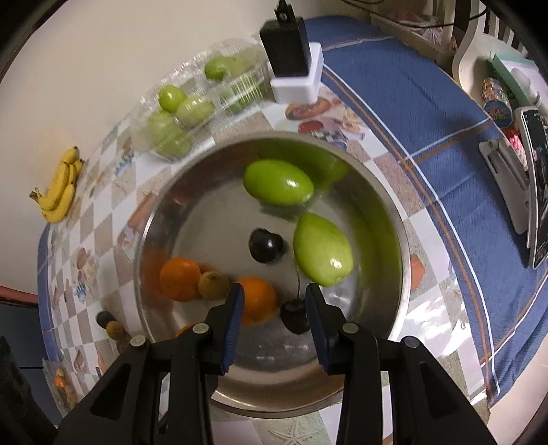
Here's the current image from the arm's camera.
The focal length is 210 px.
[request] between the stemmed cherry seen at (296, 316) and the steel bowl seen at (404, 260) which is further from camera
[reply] the stemmed cherry
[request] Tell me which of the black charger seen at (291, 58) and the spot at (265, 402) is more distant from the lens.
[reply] the black charger seen at (291, 58)
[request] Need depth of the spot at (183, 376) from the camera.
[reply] about 5.0 cm
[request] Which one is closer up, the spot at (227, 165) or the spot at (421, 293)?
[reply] the spot at (421, 293)
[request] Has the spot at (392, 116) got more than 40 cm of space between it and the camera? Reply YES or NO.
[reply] NO
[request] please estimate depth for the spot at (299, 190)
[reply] about 15.7 cm
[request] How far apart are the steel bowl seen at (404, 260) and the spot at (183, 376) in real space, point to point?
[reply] about 13.4 cm
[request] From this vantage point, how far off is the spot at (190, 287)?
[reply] about 16.3 cm
